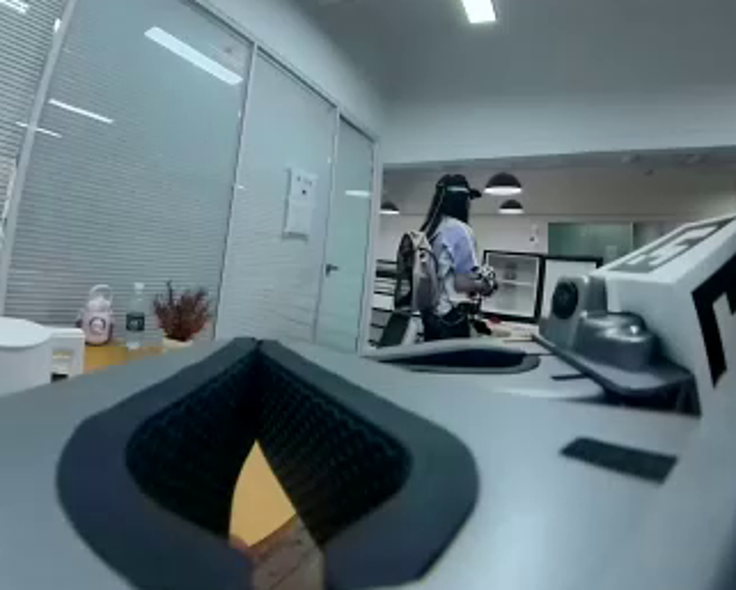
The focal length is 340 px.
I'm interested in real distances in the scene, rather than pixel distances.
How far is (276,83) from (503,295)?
205.8 centimetres

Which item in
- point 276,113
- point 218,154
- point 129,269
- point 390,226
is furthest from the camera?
point 390,226

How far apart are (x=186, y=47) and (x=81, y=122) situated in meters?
0.67

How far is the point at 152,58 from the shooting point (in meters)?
1.01

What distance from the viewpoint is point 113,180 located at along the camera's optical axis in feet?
3.36

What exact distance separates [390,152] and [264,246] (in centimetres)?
206.4

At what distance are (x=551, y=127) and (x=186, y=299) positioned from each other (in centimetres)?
336.1

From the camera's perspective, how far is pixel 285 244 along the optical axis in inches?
84.63

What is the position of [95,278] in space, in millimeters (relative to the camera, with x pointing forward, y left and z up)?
(1064, 1006, -6)

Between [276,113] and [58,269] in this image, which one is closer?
[58,269]

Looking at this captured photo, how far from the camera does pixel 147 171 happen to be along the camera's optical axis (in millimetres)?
1153

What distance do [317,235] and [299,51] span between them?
133.0 centimetres

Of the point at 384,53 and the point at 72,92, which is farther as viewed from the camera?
the point at 384,53

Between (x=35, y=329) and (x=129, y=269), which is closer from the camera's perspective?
(x=35, y=329)

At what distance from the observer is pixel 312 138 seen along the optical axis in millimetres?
2233

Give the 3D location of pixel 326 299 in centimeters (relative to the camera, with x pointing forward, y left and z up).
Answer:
(276.2, 31.2, -4.1)

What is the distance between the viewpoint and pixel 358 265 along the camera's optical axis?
3.23 meters

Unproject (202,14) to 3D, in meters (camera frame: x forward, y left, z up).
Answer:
(1.166, 0.739, 1.339)

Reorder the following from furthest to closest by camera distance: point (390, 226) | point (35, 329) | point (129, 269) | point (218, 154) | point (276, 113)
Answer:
point (390, 226) → point (276, 113) → point (218, 154) → point (129, 269) → point (35, 329)

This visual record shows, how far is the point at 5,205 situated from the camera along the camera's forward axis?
69.6 cm

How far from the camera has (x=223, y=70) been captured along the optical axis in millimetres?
1382

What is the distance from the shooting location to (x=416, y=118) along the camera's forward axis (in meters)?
3.31

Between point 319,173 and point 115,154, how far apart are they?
1565 millimetres
